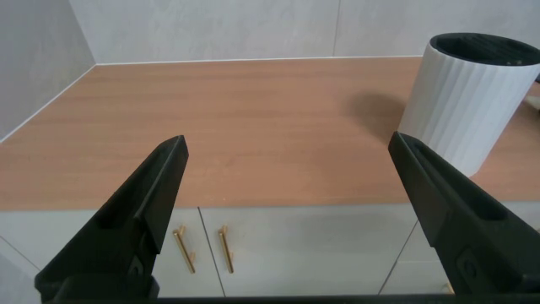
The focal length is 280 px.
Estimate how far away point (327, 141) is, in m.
0.551
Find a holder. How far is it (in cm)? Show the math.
Location: (464, 101)
Endpoints: (422, 62), (511, 117)
Span in the image = √((511 − 422)² + (117 − 62)²) = 105 px
True span ≈ 14.9 cm
Depth = focal length × true span ÷ span in the image = 280 × 14.9 ÷ 105 = 39.7 cm
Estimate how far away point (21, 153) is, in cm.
54.9
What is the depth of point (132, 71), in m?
0.865
